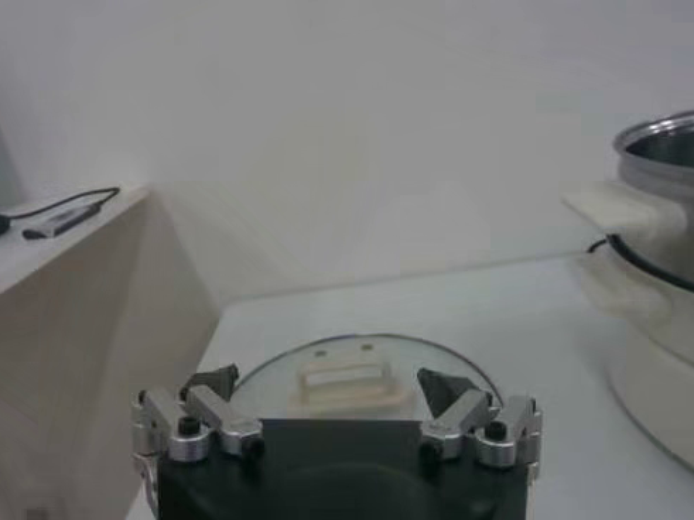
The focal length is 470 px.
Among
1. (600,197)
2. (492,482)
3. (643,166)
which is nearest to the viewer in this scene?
(492,482)

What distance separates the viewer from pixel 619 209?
0.309m

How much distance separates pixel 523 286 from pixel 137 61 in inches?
23.02

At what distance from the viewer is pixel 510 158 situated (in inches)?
24.96

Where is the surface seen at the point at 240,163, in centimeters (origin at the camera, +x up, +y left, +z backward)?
(13.5, 14.9, -64.1)

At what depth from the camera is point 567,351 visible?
48.9cm

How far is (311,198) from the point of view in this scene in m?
0.658

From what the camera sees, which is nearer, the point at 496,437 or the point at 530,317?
the point at 496,437

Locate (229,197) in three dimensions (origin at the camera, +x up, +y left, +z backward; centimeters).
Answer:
(9.0, 17.0, -65.9)

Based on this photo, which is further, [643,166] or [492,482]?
[643,166]

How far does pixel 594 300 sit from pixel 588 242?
374 millimetres

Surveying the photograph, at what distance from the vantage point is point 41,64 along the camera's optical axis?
595mm

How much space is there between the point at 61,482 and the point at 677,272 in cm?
104.1

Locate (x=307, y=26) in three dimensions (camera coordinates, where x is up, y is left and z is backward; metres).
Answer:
(0.292, 0.050, -0.577)

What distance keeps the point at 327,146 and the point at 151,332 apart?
16.31 inches

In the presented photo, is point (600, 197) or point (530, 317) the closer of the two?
point (600, 197)

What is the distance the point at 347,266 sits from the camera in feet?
2.269

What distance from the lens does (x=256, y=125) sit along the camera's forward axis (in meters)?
0.622

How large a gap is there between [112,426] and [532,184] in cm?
80.1

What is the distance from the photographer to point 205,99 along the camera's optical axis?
61.1 cm

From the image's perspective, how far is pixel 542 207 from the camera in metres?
0.657

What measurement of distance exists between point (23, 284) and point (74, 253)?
112 millimetres

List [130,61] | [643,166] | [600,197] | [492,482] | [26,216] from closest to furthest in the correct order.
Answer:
[492,482] → [643,166] → [600,197] → [26,216] → [130,61]
